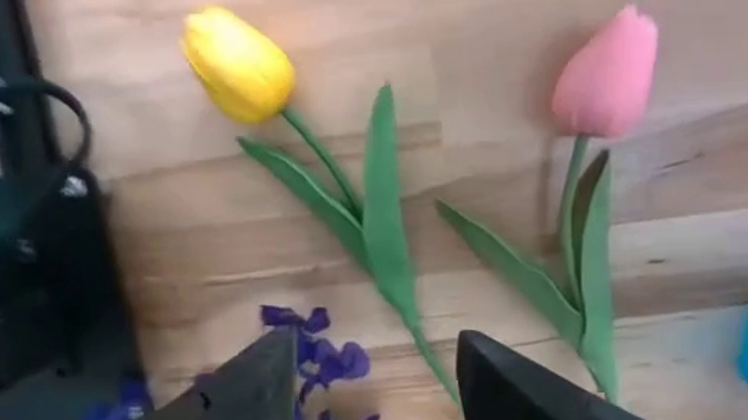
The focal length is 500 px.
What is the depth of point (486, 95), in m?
0.207
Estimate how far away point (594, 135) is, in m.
0.194
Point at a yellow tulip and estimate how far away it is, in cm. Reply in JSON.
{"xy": [237, 58], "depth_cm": 18.3}
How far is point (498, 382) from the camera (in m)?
0.084
